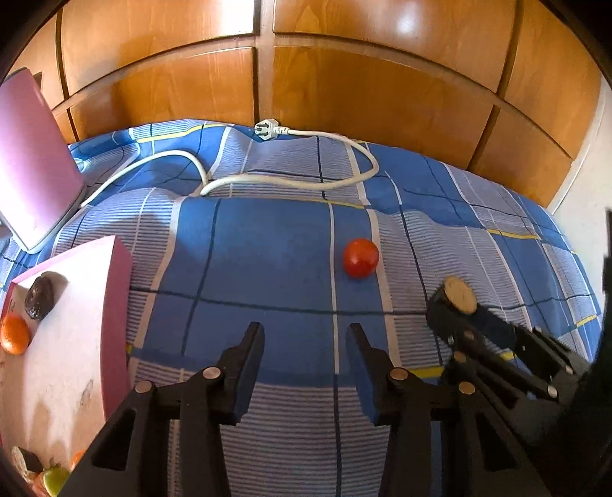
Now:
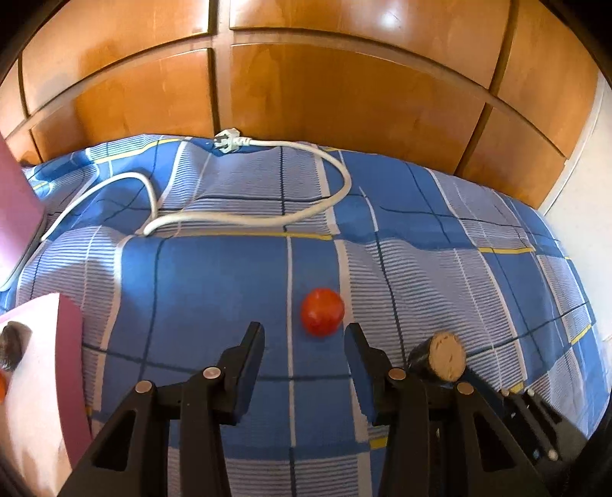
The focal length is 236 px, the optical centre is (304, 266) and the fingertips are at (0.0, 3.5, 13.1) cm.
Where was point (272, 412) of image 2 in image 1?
[317, 343]
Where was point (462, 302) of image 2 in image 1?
[474, 267]
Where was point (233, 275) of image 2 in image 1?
[282, 230]
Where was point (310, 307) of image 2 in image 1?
[351, 253]
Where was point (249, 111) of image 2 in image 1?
[288, 104]
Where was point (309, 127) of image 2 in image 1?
[340, 122]
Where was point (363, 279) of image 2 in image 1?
[391, 240]
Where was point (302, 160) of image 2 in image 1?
[335, 147]
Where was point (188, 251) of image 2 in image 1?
[242, 209]
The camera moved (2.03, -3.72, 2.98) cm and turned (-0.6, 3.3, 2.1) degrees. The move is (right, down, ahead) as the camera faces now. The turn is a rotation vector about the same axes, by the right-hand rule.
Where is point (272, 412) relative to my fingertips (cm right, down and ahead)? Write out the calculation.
In image 1: (317, 343)
Lens distortion: too large to triangulate
Depth by eye ≈ 11.4 cm
Right of the camera ≈ -1.8 cm
Down from the camera ≈ 8.3 cm
From the fingertips = (right, down, depth) − fingertips = (-1.8, 8.3, 11.4) − (0.0, 3.5, 13.1) = (-1.8, 4.8, -1.7) cm
Between the fingers? no
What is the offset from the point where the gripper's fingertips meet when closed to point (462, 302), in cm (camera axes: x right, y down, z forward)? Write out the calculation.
In image 1: (474, 267)
Lens distortion: too large to triangulate
Depth by eye ≈ 16.8 cm
Right of the camera ≈ 13.7 cm
Down from the camera ≈ 3.1 cm
From the fingertips = (right, down, depth) − fingertips = (13.7, 3.1, 16.8) − (0.0, 3.5, 13.1) = (13.7, -0.4, 3.7) cm
Between the fingers? no
